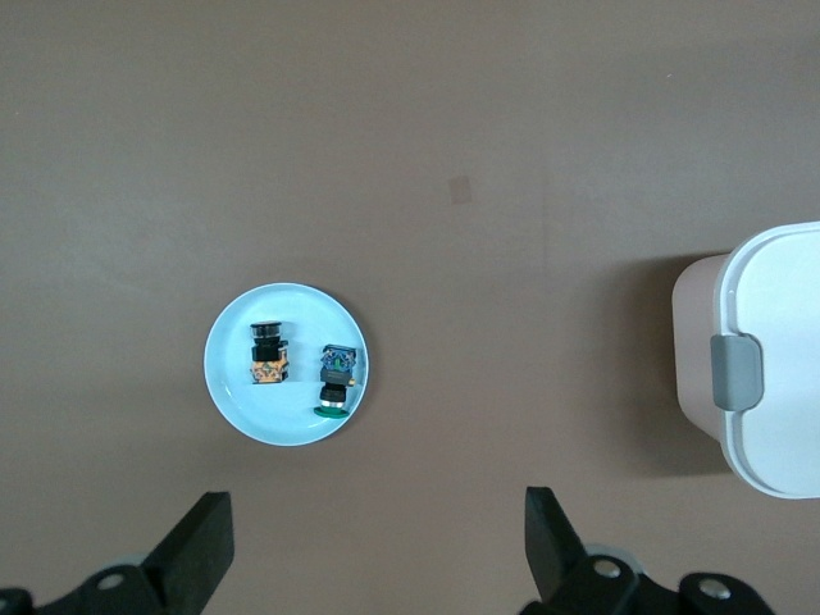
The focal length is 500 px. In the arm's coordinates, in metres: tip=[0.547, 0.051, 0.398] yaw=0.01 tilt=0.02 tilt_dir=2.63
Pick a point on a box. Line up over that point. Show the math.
Box: at (769, 360)
Going straight down, the gripper lands at: (412, 340)
Offset right in the picture ≈ 0.303 m
Offset up in the picture ≈ -0.003 m
Picture right, in the arm's axes = (cos(yaw), sin(yaw)) = (cos(0.01), sin(0.01)) = (1.000, 0.010)
Picture up, in the arm's axes = (-sin(yaw), cos(yaw)) = (-0.010, 1.000)
Move = offset right × picture right + offset up × picture up = 0.303 × (1.000, 0.010) + (-0.003) × (-0.010, 1.000) = (0.303, 0.000) m
Goal = tip + move = (0.547, 0.051) + (0.303, 0.000) = (0.850, 0.051) m
Length of the move = √(0.303² + 0.000²) = 0.303 m
Lined up before moving (within 0.02 m)? 0.303 ≥ 0.02, so no
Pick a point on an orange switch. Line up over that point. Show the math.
Orange switch: at (268, 356)
Going straight down, the gripper lands at: (412, 340)
Offset right in the picture ≈ -0.156 m
Offset up in the picture ≈ -0.011 m
Picture right, in the arm's axes = (cos(yaw), sin(yaw)) = (cos(0.01), sin(0.01)) = (1.000, 0.010)
Picture up, in the arm's axes = (-sin(yaw), cos(yaw)) = (-0.010, 1.000)
Move = offset right × picture right + offset up × picture up = -0.156 × (1.000, 0.010) + (-0.011) × (-0.010, 1.000) = (-0.156, -0.013) m
Goal = tip + move = (0.547, 0.051) + (-0.156, -0.013) = (0.391, 0.038) m
Length of the move = √((-0.156)² + (-0.013)²) = 0.157 m
Lined up before moving (within 0.02 m)? 0.157 ≥ 0.02, so no
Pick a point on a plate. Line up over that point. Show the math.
Plate: at (299, 306)
Going straight down, the gripper lands at: (412, 340)
Offset right in the picture ≈ -0.128 m
Offset up in the picture ≈ 0.041 m
Picture right, in the arm's axes = (cos(yaw), sin(yaw)) = (cos(0.01), sin(0.01)) = (1.000, 0.010)
Picture up, in the arm's axes = (-sin(yaw), cos(yaw)) = (-0.010, 1.000)
Move = offset right × picture right + offset up × picture up = -0.128 × (1.000, 0.010) + 0.041 × (-0.010, 1.000) = (-0.128, 0.040) m
Goal = tip + move = (0.547, 0.051) + (-0.128, 0.040) = (0.419, 0.091) m
Length of the move = √((-0.128)² + 0.040²) = 0.134 m
Lined up before moving (within 0.02 m)? 0.134 ≥ 0.02, so no
